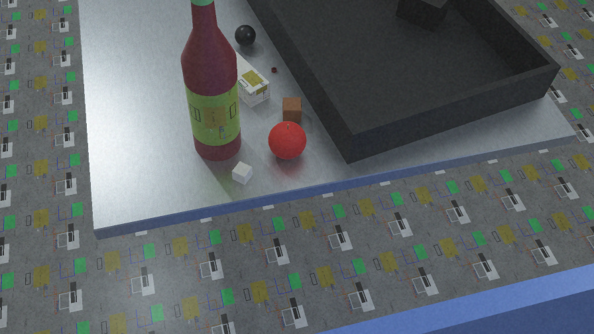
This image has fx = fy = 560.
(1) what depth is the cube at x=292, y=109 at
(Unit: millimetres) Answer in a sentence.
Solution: I'd say 925 millimeters.
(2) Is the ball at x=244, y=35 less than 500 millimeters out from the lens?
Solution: No.
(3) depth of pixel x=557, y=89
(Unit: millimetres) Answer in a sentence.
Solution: I'd say 2374 millimeters.
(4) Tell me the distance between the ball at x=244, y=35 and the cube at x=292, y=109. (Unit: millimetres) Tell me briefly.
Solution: Around 197 millimeters, point to point.
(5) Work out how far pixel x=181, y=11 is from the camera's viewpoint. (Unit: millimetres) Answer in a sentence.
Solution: Pixel x=181, y=11 sits about 1108 millimeters away.
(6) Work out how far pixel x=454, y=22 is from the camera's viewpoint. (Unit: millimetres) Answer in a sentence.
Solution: I'd estimate 1120 millimeters.
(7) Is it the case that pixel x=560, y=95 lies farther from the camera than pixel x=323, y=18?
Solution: Yes.
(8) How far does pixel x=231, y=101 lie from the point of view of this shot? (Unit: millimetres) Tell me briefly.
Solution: Approximately 802 millimeters.
